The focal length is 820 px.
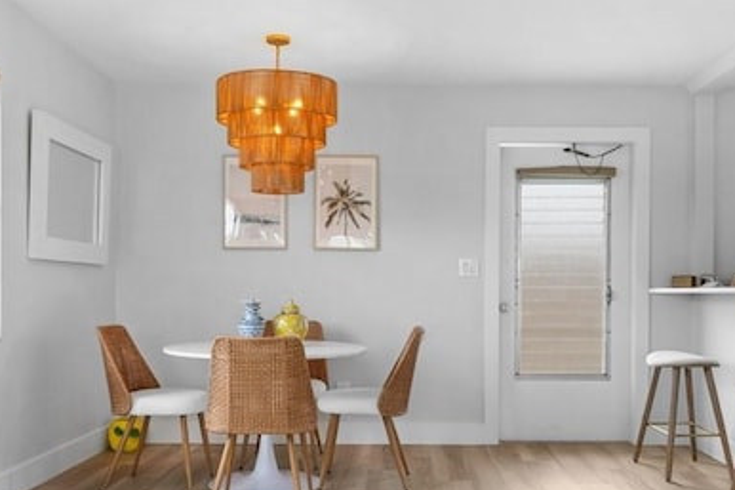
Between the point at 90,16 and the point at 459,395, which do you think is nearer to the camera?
the point at 90,16

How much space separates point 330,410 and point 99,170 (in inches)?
88.7

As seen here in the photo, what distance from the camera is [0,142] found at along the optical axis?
3869 millimetres

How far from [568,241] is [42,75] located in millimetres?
3345

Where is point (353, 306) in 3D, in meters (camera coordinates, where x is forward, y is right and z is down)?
(5.39, -0.09, 0.40)

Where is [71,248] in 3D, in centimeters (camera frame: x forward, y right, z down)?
(464, -165, 2)

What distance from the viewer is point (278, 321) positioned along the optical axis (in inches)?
169

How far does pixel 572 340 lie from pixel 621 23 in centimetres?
214

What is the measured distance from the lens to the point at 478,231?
5.41 metres

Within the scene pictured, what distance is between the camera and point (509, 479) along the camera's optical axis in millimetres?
4309

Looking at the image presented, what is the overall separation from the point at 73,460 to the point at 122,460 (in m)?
0.30

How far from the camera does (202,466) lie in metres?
4.62

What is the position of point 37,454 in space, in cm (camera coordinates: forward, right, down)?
(417, -168, 107)

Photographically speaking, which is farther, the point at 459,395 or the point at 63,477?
the point at 459,395

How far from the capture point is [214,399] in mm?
3586

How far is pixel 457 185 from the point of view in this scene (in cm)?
543

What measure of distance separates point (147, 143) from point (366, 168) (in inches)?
57.3

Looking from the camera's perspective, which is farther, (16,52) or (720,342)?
(720,342)

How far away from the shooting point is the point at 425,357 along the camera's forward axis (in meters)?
5.37

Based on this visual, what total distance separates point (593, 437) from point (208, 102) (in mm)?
3389

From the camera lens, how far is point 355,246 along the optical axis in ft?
17.7
